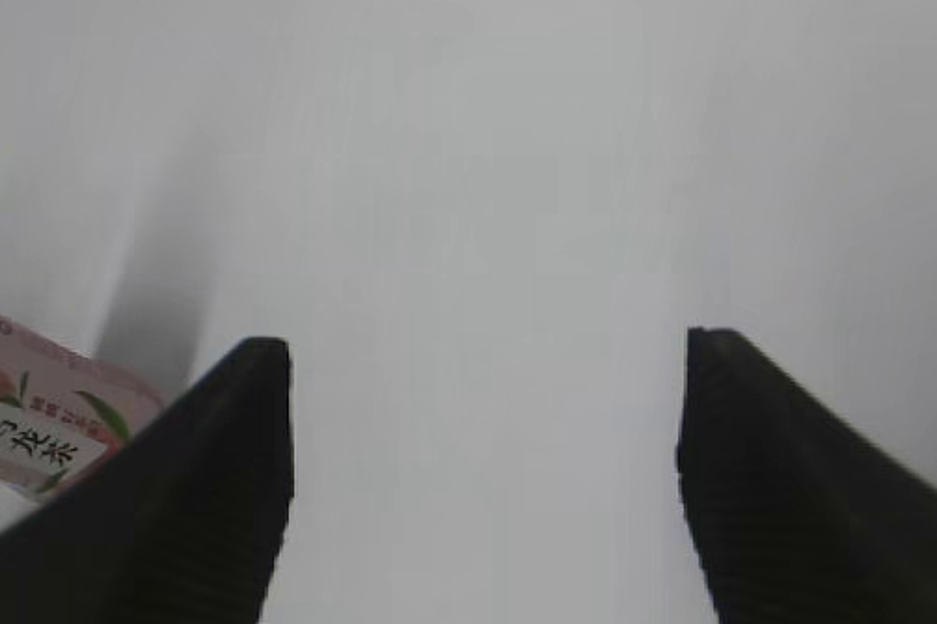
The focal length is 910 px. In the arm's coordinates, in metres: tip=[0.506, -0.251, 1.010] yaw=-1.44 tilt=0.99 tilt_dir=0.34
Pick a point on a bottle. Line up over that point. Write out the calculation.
Bottle: pixel (6, 421)
Where the gripper would land: (679, 611)
Offset right in the picture ≈ -0.222 m
Offset up in the picture ≈ 0.063 m
Picture right, in the arm's axes = (cos(yaw), sin(yaw)) = (cos(-1.44), sin(-1.44)) = (0.130, -0.991)
Picture up, in the arm's axes = (-sin(yaw), cos(yaw)) = (0.991, 0.130)
Move = offset right × picture right + offset up × picture up = -0.222 × (0.130, -0.991) + 0.063 × (0.991, 0.130) = (0.034, 0.228) m
Goal = tip + move = (0.506, -0.251) + (0.034, 0.228) = (0.540, -0.023) m
Distance to move = √(0.034² + 0.228²) = 0.231 m
Lined up to begin with (within 0.02 m)? 0.231 ≥ 0.02, so no
